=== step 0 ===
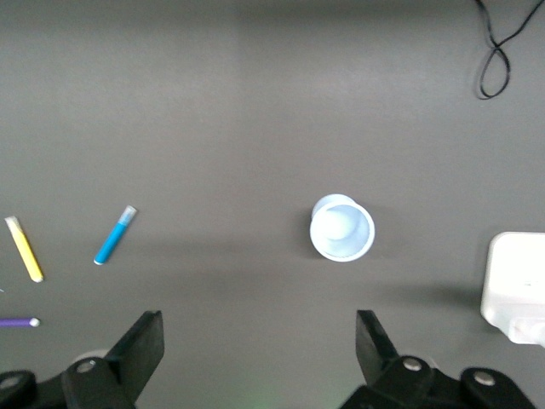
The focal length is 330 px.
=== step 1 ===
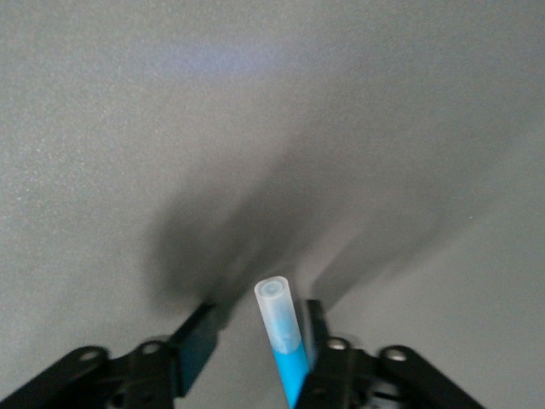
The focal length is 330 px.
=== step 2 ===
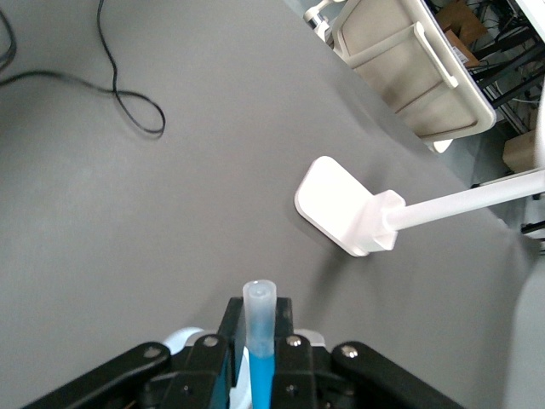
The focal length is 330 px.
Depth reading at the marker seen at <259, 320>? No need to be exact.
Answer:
It's about 6 inches away.
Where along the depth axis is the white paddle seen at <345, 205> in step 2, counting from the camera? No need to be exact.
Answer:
The white paddle seen at <345, 205> in step 2 sits about 22 inches away.
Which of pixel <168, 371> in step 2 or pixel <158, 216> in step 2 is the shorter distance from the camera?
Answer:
Pixel <168, 371> in step 2, I think.
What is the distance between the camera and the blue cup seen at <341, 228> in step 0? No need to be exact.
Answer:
Approximately 22 inches.
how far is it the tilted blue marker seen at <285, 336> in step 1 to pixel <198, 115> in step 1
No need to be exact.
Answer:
About 4 inches apart.
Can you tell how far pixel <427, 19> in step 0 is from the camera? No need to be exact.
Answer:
20 inches or so.
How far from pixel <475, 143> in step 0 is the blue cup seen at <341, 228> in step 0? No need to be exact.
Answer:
Looks like 10 inches.
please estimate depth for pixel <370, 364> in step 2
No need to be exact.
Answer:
Depth: 4 inches.
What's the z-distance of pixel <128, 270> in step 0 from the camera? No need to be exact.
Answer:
It's 24 inches away.
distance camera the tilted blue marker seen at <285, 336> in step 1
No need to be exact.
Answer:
The camera is 6 inches from the tilted blue marker seen at <285, 336> in step 1.
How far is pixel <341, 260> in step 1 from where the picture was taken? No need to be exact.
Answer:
It's 6 inches away.
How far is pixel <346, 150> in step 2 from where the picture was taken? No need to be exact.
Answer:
I'd say 24 inches.
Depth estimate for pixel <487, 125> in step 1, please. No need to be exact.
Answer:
I'd say 6 inches.
